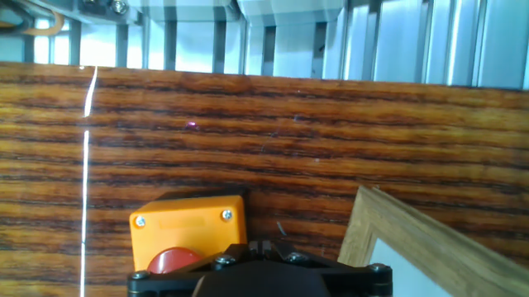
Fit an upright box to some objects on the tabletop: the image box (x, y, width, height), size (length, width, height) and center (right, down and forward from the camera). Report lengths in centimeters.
1. yellow emergency stop box: [130, 190, 117, 81]; [7.1, 3.7, 7.0]; [-4.6, 5.0, 26.9] cm

